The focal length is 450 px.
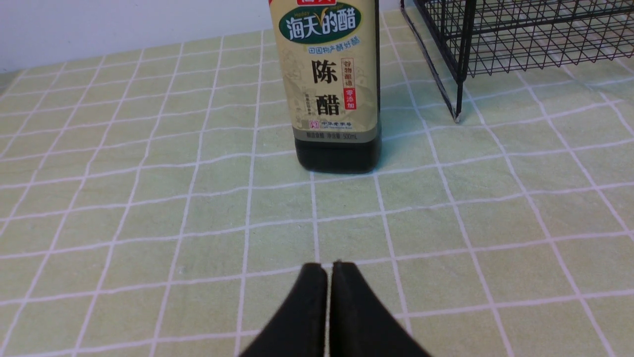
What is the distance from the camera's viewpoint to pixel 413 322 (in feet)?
0.822

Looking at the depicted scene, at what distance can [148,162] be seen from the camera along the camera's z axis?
38.0 cm

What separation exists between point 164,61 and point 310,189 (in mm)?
284

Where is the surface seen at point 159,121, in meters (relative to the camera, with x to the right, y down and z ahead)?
(-0.152, -0.060, 0.425)

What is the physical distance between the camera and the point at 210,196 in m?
0.341

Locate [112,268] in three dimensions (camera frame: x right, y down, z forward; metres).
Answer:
(-0.138, 0.057, 0.300)

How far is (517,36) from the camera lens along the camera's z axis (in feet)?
1.506

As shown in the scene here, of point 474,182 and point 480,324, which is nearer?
point 480,324

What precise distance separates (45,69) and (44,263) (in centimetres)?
31.9

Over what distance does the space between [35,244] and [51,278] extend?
41 mm

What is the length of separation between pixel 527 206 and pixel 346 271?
235 mm

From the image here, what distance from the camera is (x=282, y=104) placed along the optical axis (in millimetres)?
420

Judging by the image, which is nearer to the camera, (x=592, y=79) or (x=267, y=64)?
(x=592, y=79)

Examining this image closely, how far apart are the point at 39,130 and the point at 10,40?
0.157 m

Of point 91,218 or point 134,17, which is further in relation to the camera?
point 134,17

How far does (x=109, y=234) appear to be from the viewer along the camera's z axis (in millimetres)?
323

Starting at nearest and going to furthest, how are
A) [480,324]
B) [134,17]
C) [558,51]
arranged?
[480,324], [558,51], [134,17]

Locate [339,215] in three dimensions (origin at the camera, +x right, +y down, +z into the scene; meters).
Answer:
(0.014, 0.022, 0.313)

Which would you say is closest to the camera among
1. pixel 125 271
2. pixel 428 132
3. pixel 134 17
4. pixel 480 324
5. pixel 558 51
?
pixel 480 324

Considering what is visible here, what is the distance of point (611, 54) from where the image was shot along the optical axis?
1.376 feet

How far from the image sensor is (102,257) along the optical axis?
308 mm

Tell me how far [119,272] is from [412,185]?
21.0 centimetres

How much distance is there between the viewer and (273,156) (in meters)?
0.367
